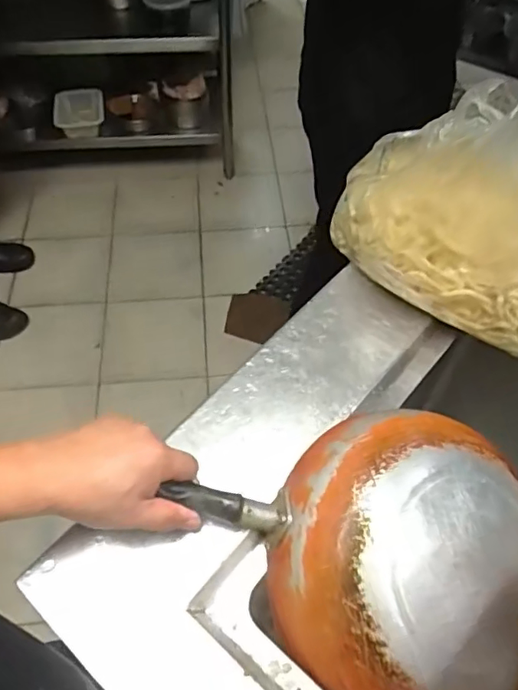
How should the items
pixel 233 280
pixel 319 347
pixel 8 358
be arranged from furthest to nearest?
pixel 233 280, pixel 8 358, pixel 319 347

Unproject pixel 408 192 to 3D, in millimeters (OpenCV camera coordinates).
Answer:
(158, -161, 591)

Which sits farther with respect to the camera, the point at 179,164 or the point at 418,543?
the point at 179,164

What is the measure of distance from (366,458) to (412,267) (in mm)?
228

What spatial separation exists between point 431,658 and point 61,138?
196.7 cm

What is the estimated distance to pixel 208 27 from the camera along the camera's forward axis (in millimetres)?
1880

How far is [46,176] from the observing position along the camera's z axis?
209.3 centimetres

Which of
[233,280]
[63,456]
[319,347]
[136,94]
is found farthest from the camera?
[136,94]

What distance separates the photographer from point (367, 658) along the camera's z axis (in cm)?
42.0

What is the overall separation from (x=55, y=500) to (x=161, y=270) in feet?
4.888

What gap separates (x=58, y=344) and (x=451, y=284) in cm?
134.5

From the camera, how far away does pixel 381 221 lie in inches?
24.54

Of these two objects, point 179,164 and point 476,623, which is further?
point 179,164

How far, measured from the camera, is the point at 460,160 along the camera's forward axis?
525 millimetres

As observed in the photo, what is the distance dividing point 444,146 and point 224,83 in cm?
144.2

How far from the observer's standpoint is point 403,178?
0.585 metres

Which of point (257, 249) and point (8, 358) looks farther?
point (257, 249)

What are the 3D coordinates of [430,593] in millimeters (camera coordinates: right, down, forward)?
(132, 191, 437)

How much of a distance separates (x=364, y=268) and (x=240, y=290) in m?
1.152

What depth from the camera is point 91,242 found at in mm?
1932

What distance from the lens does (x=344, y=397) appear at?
575 mm

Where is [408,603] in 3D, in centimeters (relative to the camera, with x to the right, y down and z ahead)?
(11.3, 19.6, 43.2)

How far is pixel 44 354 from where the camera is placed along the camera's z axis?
1655 mm
